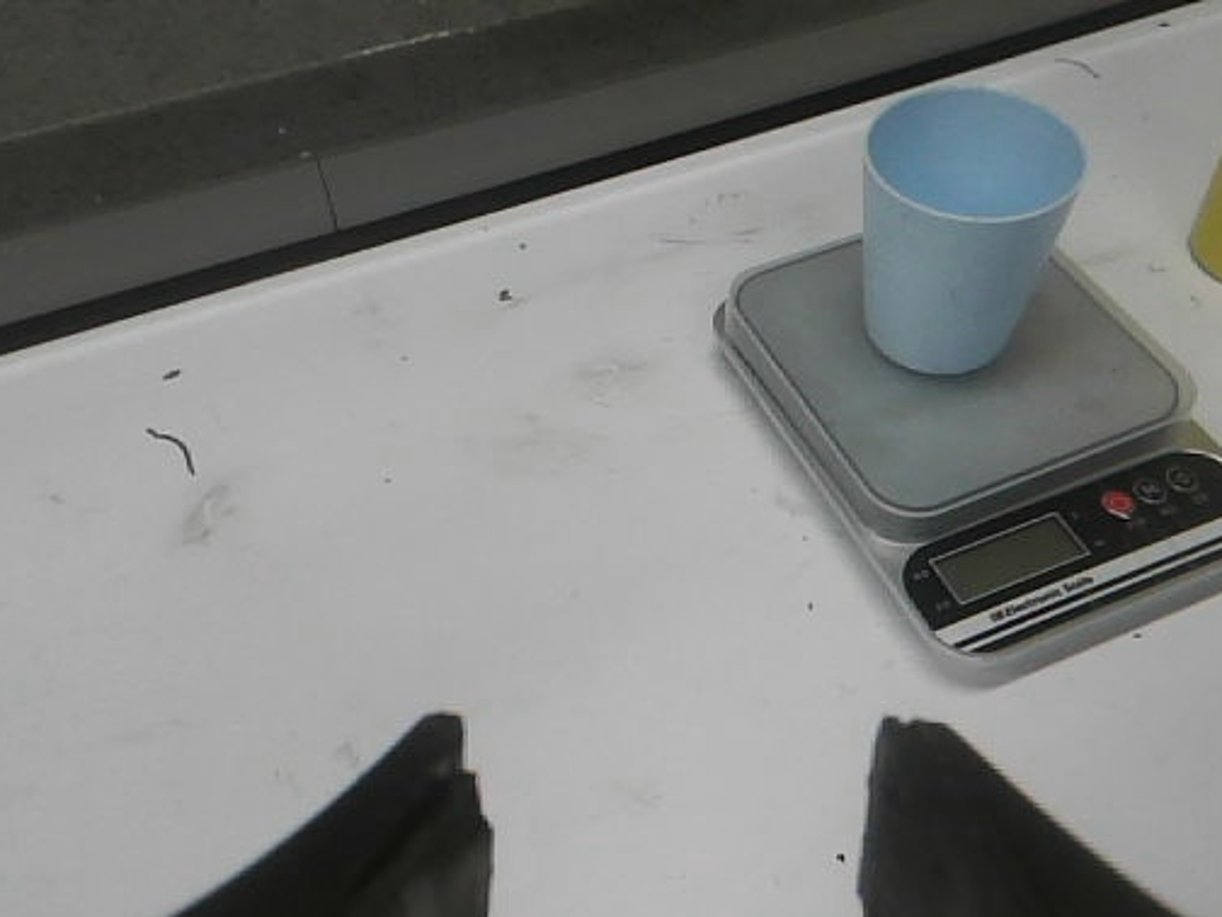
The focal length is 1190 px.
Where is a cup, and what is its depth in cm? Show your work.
Position in the image: (973, 171)
Endpoints: (974, 88), (974, 369)
Apparent size = 369 - 88 = 281 px
Physical size ≈ 10.0 cm
Depth = focal length · physical size / apparent size = 1190 · 10.0 / 281 = 42.3 cm
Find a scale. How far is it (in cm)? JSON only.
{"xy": [1038, 503], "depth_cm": 43.7}
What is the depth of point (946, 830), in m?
0.100
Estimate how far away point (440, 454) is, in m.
0.484
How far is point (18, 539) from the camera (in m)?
0.456
